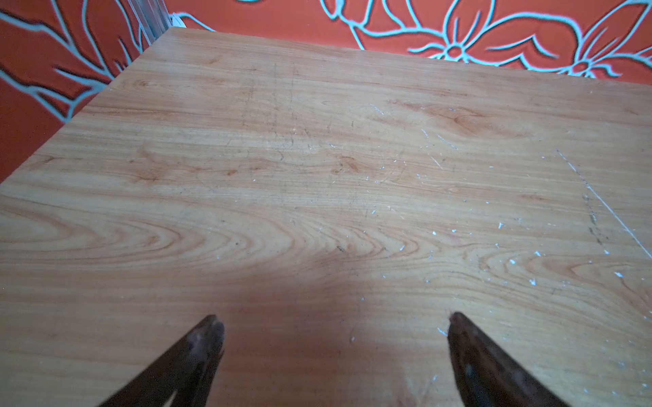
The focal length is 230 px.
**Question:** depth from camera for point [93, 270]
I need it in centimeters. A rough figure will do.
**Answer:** 16

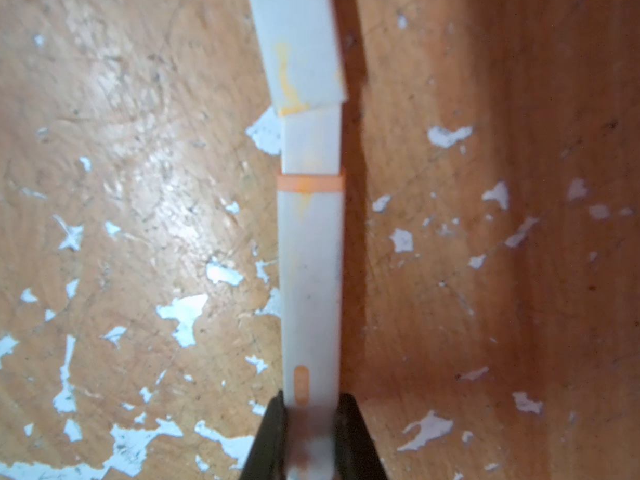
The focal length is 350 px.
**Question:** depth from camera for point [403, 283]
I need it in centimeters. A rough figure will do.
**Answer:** 9

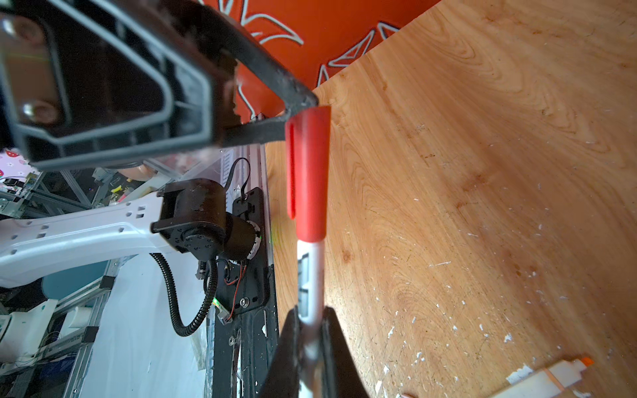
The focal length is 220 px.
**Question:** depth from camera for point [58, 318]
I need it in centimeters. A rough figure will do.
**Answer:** 64

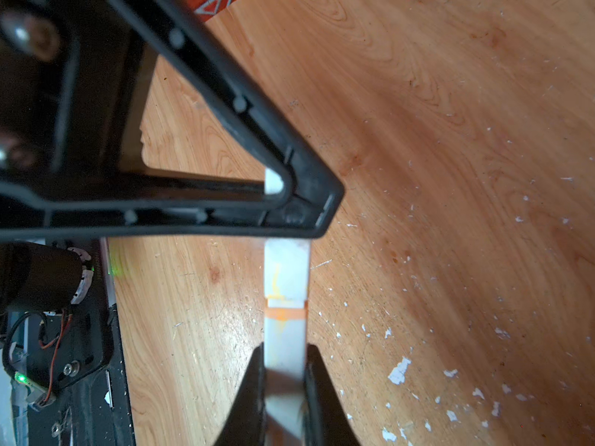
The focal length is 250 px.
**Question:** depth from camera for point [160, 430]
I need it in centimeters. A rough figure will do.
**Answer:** 22

